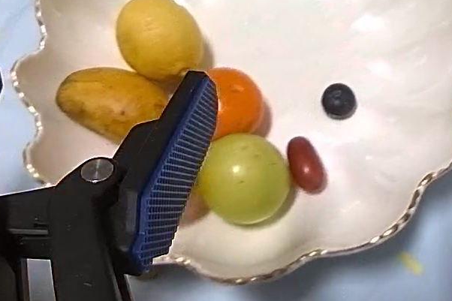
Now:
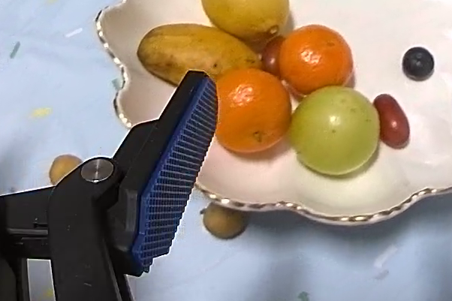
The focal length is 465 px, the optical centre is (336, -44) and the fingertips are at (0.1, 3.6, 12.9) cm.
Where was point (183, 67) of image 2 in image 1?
[93, 115]
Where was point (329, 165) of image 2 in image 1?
[238, 215]
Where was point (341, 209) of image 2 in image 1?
[237, 267]
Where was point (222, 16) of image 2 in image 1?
[133, 60]
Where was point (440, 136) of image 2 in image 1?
[357, 179]
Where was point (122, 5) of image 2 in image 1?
[39, 52]
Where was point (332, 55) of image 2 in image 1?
[238, 100]
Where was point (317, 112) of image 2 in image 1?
[219, 161]
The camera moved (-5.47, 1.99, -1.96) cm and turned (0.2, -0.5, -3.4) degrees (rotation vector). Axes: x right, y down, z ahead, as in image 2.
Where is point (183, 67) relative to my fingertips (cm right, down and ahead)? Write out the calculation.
Match in image 1: (93, 115)
Lens distortion: too large to triangulate
Depth: about 24.8 cm
Right of the camera: about -8.7 cm
Down from the camera: about 6.3 cm
Offset = (right, down, depth) - fingertips = (-8.7, 6.3, 24.8) - (0.1, 3.6, 12.9) = (-8.8, 2.7, 11.9) cm
Is that point where the fingertips would close? no
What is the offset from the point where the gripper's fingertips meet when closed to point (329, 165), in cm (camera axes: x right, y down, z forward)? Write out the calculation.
Match in image 1: (238, 215)
Lens distortion: too large to triangulate
Depth: about 22.4 cm
Right of the camera: about -0.4 cm
Down from the camera: about 10.9 cm
Offset = (right, down, depth) - fingertips = (-0.4, 10.9, 22.4) - (0.1, 3.6, 12.9) = (-0.5, 7.3, 9.5) cm
Is that point where the fingertips would close? no
